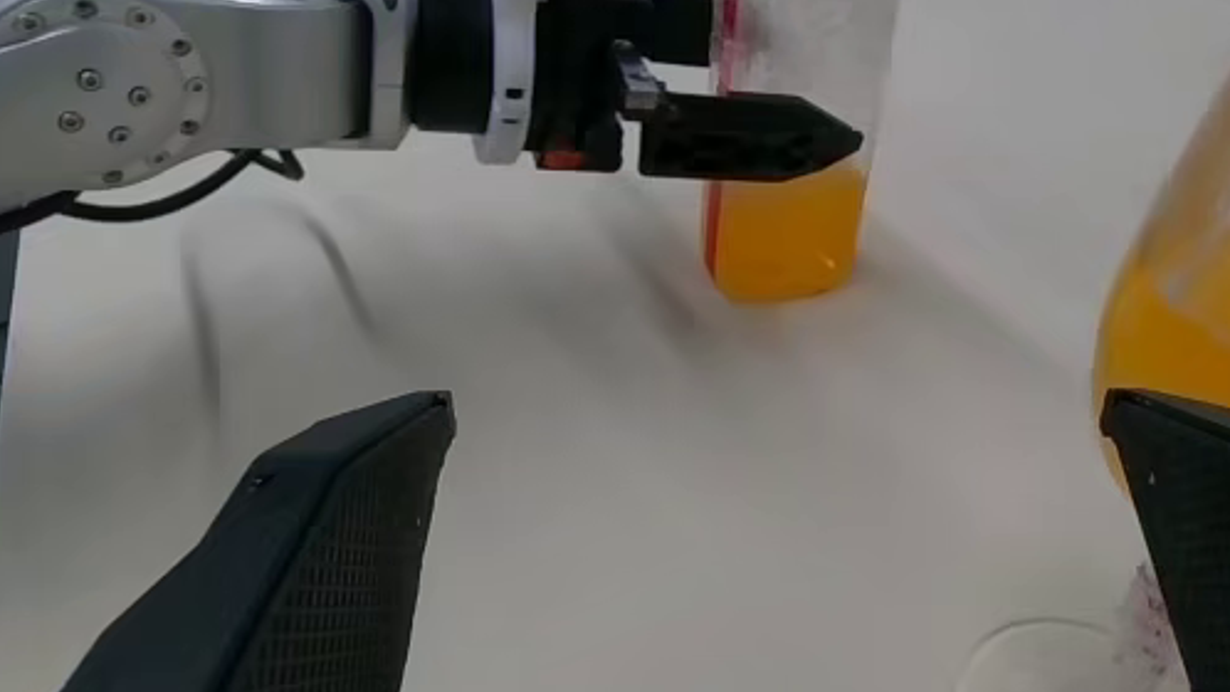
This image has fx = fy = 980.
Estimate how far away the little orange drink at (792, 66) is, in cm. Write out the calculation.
Real size ≈ 5.8 cm
Edges: (718, 60), (888, 74)
Apparent size = √((888 − 718)² + (74 − 60)²) = 171 px
Depth = focal length × real size ÷ apparent size = 980 × 5.8 ÷ 171 = 33.2 cm
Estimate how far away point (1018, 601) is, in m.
0.27
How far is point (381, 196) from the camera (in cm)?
41.0
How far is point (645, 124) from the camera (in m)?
0.29
